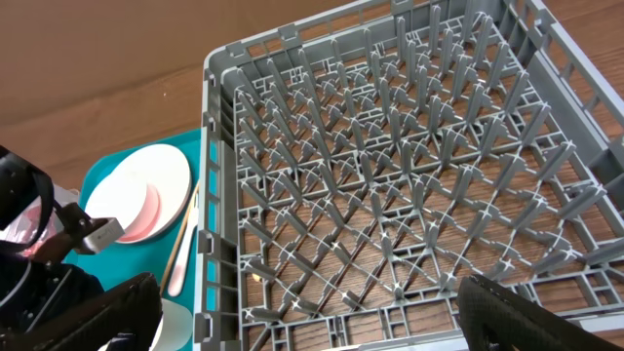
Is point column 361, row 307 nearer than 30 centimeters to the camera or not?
No.
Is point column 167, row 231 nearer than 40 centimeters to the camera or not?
No.
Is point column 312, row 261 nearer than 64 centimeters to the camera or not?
Yes.
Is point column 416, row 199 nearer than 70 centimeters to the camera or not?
Yes.
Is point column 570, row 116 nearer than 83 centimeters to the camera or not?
Yes.
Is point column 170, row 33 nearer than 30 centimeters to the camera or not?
No.
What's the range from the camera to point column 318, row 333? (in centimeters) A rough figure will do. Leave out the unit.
39
